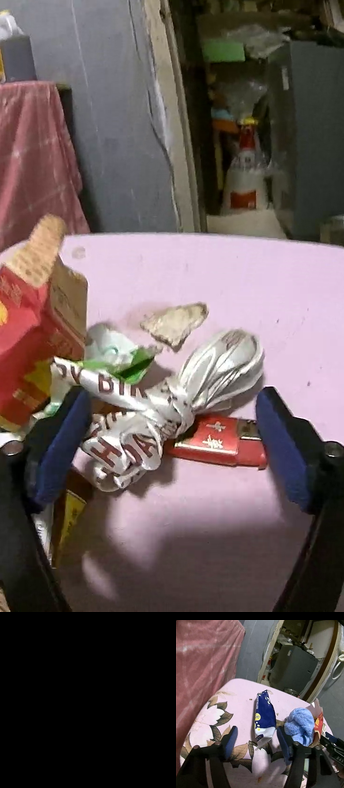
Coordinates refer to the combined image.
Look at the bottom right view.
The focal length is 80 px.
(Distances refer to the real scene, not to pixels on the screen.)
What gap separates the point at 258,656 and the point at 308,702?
82.8 cm

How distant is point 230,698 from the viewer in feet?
0.60

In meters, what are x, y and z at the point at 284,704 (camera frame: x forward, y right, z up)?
(0.248, 0.080, 0.000)

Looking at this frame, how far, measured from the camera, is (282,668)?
3.556 feet

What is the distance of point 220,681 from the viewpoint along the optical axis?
0.28 m

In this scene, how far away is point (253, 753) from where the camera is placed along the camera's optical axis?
4.19 inches

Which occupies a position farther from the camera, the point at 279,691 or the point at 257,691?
the point at 279,691

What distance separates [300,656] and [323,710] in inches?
30.38

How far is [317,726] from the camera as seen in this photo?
0.12 m

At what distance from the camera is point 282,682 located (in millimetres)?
1119

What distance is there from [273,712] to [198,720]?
0.15m

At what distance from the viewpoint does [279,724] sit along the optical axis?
175 mm

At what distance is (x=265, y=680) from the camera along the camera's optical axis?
5.260ft

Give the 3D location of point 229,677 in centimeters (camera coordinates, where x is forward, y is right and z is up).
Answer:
(40.1, -16.9, 15.1)

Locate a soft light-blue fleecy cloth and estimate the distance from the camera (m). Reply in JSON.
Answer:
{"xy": [300, 723], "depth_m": 0.120}

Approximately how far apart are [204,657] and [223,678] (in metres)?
0.18

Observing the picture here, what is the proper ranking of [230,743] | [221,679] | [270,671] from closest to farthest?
[230,743] < [221,679] < [270,671]
